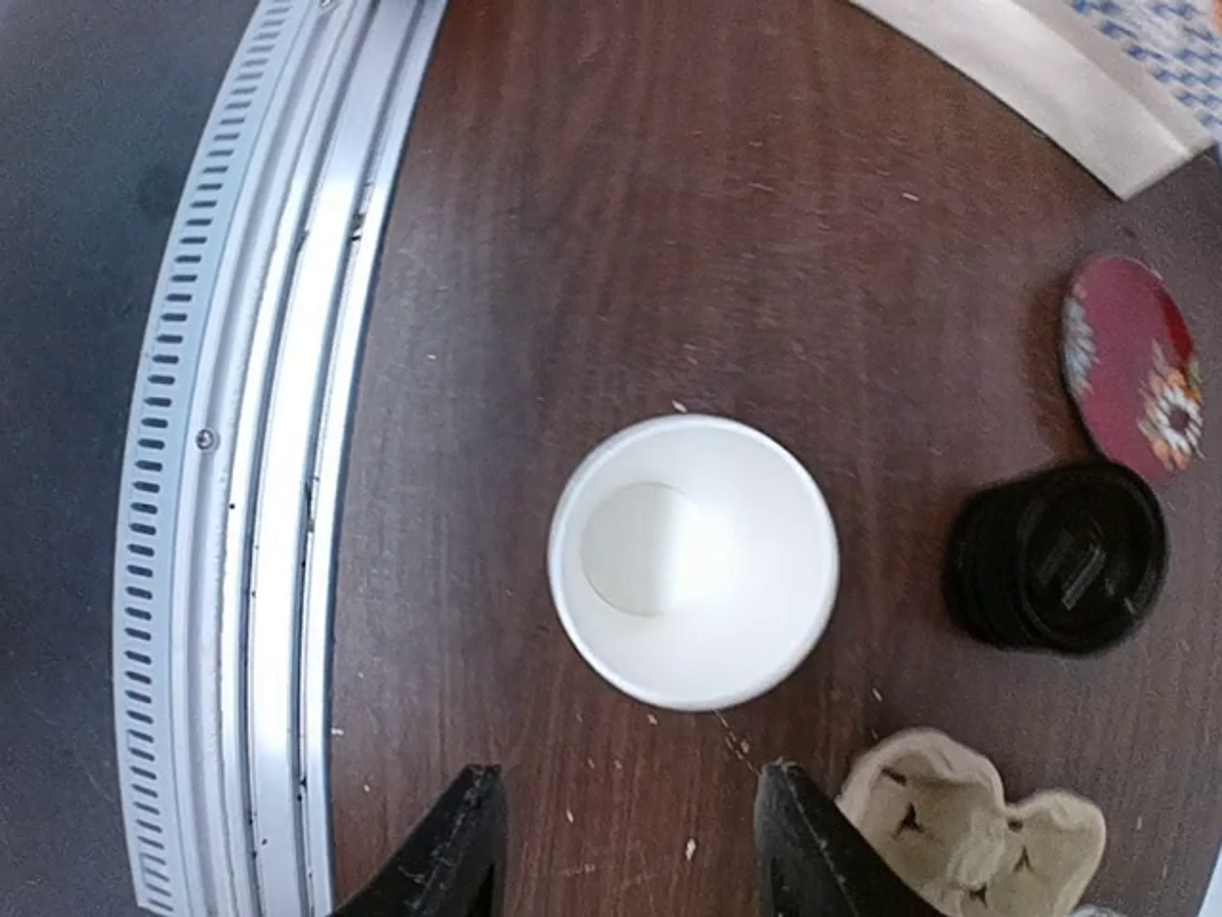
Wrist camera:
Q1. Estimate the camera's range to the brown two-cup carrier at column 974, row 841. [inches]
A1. about 10.2 inches

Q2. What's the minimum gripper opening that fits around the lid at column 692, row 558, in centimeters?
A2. about 9.0 centimeters

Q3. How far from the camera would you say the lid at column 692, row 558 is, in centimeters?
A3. about 29.6 centimeters

